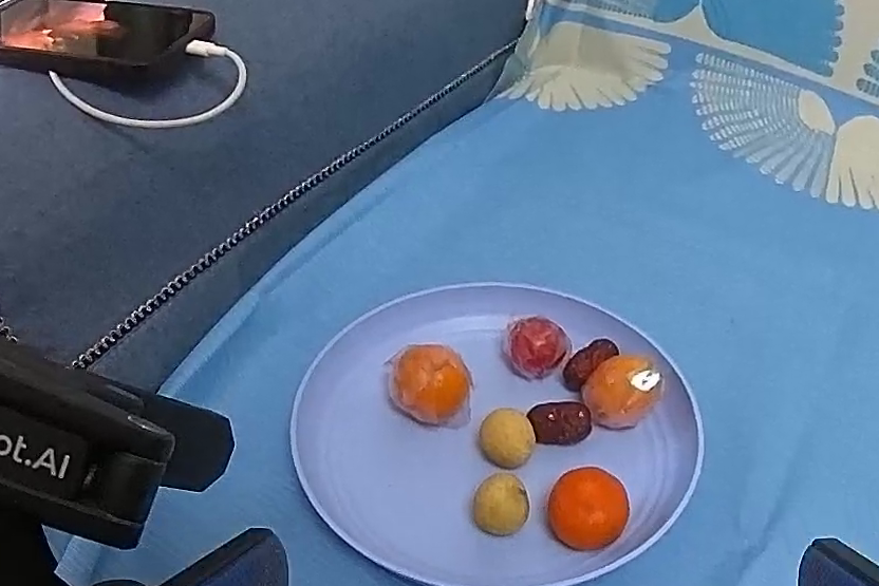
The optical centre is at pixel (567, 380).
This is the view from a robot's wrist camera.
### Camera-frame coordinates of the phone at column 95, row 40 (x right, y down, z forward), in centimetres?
-24.2, -17.0, 35.2

